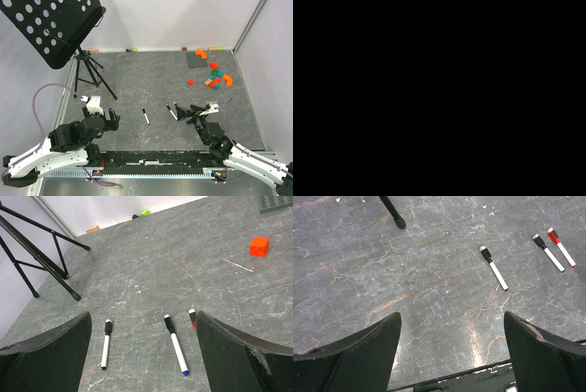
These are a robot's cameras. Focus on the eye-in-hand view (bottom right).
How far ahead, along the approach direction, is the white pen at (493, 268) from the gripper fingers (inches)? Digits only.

8.2

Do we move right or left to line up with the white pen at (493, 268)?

right

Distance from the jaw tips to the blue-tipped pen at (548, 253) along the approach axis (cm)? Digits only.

26.1

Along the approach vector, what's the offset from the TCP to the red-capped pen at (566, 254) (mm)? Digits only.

267

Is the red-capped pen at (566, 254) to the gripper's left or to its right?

right

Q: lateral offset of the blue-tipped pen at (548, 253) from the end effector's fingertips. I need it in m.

right 0.230

